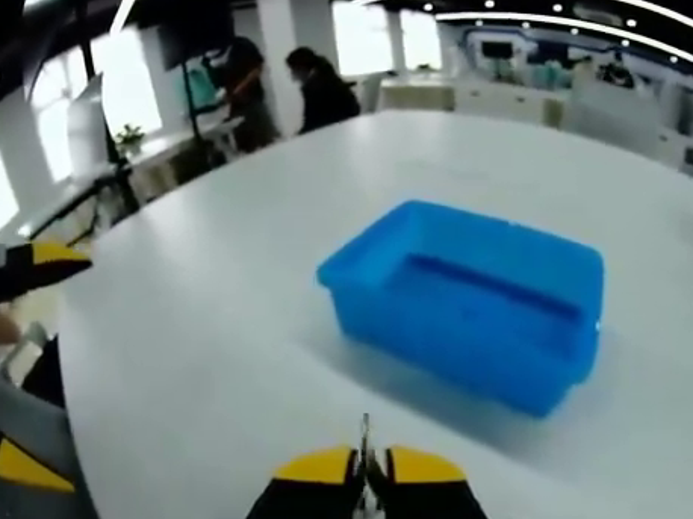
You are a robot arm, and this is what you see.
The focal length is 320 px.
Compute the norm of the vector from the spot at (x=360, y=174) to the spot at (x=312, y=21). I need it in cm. 386.5
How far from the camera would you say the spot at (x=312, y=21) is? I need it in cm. 313.3
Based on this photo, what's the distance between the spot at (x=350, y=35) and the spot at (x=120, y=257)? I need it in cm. 532.4
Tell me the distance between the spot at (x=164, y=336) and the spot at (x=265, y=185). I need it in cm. 35.2
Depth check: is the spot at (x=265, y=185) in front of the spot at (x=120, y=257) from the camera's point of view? no
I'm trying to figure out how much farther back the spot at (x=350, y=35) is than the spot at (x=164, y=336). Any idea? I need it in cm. 403.3
